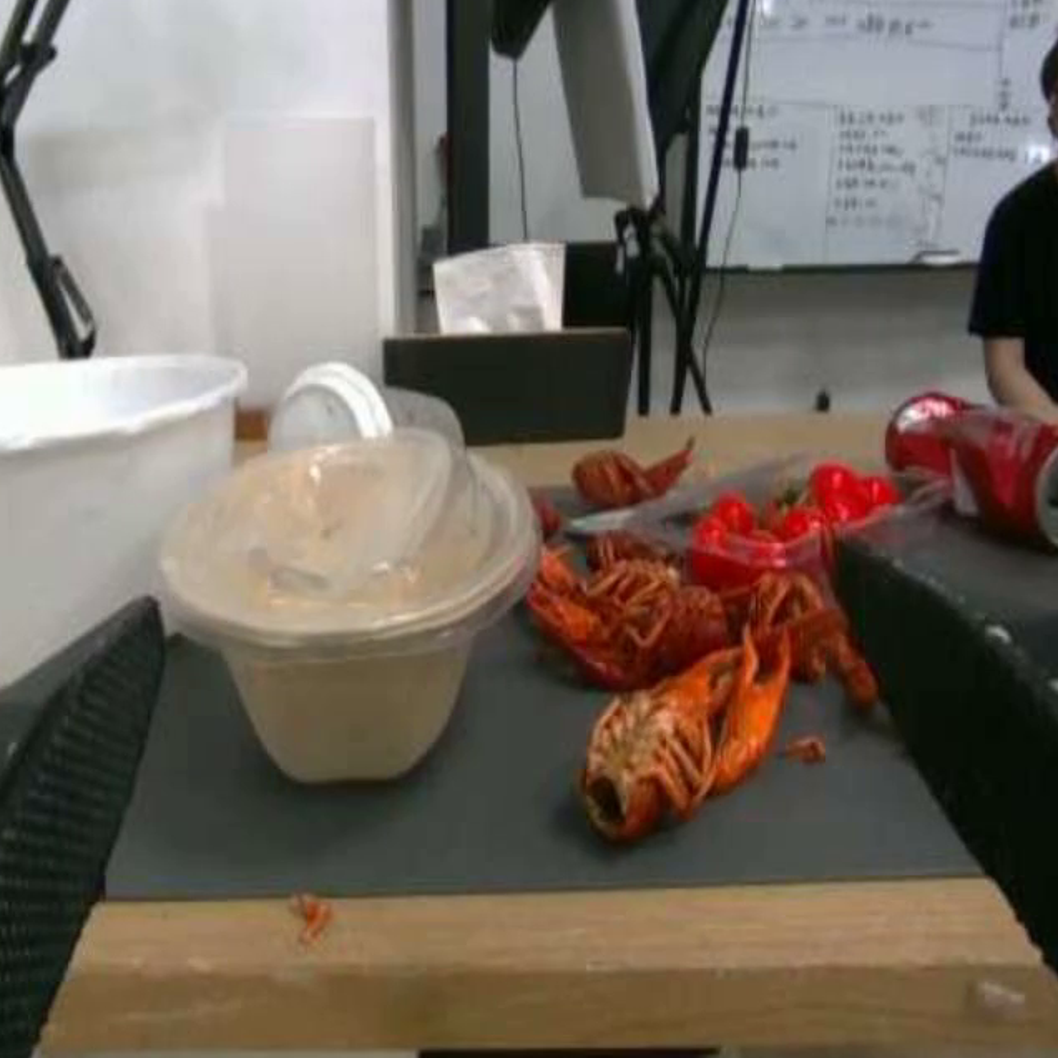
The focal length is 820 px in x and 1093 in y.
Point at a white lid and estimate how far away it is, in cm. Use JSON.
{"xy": [329, 402], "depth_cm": 47.0}
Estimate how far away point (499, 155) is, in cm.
242.0
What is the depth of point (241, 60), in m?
0.780
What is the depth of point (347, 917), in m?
0.239
